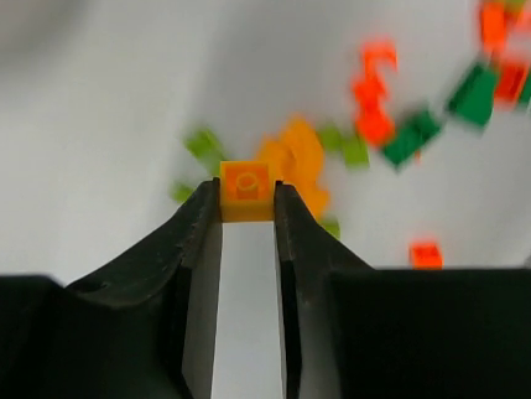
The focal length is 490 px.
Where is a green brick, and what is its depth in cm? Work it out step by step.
Pixel: (470, 103)
Edge pixels: (464, 120), (490, 68)
Size in pixels = sqrt((490 - 464)^2 + (120 - 68)^2) = 58 px
Real size ≈ 2.9 cm
Depth = focal length * real size / size in pixels = 490 * 2.9 / 58 = 24.5 cm
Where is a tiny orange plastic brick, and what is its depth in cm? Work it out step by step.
Pixel: (245, 180)
Edge pixels: (247, 161), (247, 221)
Size in pixels = 221 - 161 = 60 px
Real size ≈ 1.9 cm
Depth = focal length * real size / size in pixels = 490 * 1.9 / 60 = 15.5 cm
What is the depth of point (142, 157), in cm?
27.9
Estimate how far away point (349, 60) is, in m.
0.251
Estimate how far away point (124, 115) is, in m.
0.268
